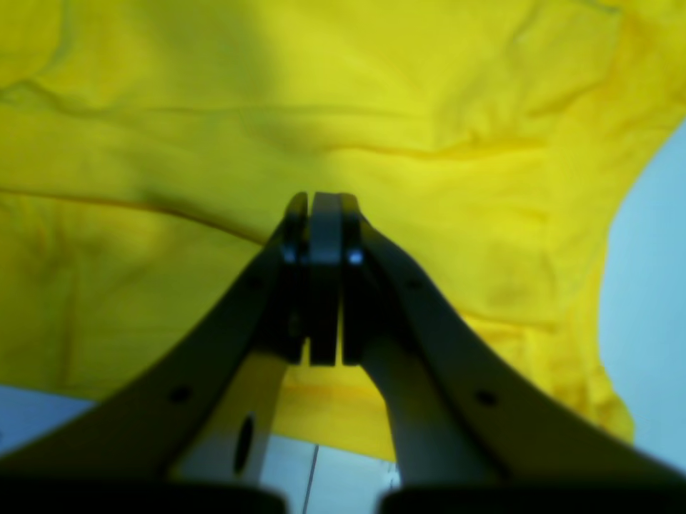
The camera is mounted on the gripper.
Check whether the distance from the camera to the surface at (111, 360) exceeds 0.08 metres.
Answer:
yes
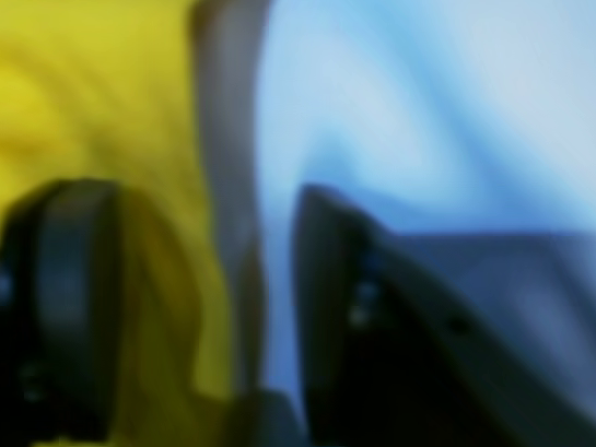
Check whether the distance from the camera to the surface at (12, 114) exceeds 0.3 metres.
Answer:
no
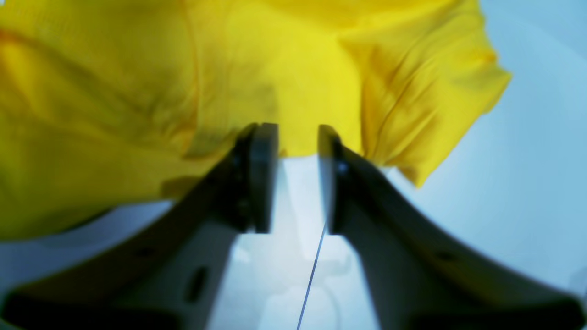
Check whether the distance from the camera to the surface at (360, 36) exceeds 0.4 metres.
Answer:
no
